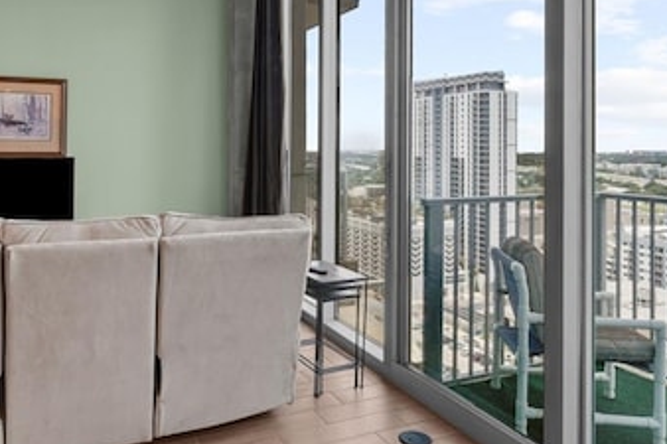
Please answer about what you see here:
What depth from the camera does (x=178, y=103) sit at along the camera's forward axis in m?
4.58

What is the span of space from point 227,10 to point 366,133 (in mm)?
1959

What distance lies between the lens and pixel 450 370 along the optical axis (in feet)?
10.00

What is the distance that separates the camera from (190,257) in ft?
7.48

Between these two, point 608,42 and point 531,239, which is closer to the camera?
point 608,42

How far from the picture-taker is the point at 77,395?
220 centimetres

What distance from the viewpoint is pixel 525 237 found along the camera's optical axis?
254 cm

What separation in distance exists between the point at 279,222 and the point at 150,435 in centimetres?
100

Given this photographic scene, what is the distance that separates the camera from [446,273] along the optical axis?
123 inches

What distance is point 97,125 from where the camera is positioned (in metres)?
4.32

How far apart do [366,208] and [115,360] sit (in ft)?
6.13

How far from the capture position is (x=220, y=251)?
92.0 inches

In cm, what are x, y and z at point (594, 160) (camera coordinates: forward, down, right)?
(214, -23, 92)

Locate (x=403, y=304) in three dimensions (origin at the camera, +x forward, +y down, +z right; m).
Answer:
(3.20, 0.43, 0.36)

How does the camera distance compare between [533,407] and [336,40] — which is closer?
[533,407]

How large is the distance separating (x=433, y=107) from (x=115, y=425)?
204 cm

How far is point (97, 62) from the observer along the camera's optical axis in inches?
168

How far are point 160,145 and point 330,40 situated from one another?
1664mm

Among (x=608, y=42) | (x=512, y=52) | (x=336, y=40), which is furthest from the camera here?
(x=336, y=40)

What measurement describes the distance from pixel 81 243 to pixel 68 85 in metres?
2.61

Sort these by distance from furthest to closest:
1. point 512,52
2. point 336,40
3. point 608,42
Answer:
1. point 336,40
2. point 512,52
3. point 608,42

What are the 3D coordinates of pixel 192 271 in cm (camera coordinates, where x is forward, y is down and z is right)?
(230, 19, -57)

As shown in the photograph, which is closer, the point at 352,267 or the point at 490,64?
the point at 490,64
